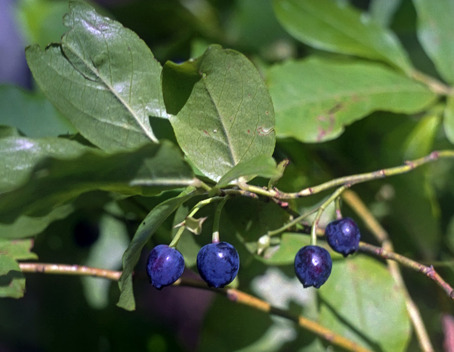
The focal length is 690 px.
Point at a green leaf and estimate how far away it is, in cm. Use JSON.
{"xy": [336, 96], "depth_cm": 17.1}
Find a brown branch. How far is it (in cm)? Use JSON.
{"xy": [68, 270], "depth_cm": 14.7}
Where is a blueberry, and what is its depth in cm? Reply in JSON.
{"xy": [218, 264], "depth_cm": 12.4}
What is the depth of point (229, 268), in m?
0.125
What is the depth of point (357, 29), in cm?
18.9
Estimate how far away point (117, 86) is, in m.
0.129
